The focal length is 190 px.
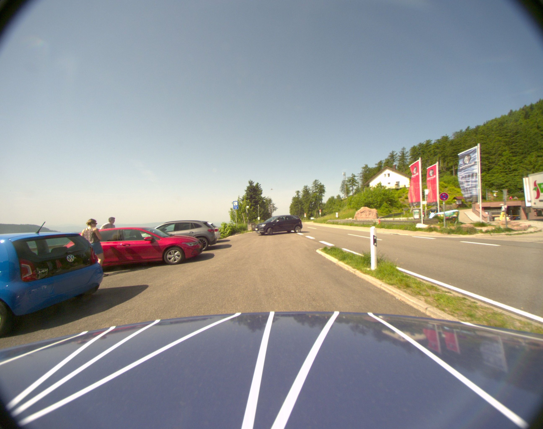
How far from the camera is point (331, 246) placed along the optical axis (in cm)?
988

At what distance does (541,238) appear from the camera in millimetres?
10275

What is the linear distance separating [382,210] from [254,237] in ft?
104

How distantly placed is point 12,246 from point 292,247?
8652 millimetres

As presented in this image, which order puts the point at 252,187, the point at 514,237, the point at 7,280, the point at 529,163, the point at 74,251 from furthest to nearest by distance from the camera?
1. the point at 529,163
2. the point at 252,187
3. the point at 514,237
4. the point at 74,251
5. the point at 7,280

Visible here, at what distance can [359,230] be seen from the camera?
68.1 feet

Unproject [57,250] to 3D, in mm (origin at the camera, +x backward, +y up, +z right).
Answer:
(-3450, -612, -3900)

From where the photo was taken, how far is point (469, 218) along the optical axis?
27012 millimetres

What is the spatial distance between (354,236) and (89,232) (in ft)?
48.0

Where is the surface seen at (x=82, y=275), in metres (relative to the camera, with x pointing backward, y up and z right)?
(-3.73, -1.16, -3.71)

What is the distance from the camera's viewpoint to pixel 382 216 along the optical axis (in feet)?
114

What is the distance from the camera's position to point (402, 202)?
141 feet

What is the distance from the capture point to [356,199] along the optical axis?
4187 centimetres

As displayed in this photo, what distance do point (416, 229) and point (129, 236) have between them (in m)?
19.2

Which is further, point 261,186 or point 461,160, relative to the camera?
point 261,186

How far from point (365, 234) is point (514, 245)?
8.30m

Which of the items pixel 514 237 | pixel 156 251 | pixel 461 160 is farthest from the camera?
pixel 461 160

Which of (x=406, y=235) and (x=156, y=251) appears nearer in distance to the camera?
(x=156, y=251)

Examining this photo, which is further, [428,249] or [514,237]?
[514,237]

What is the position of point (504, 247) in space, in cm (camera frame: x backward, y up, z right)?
(-874, -141, 1063)

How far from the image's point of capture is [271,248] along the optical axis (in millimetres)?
9630

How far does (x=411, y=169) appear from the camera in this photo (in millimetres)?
17757

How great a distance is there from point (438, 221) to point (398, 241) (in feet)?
23.9
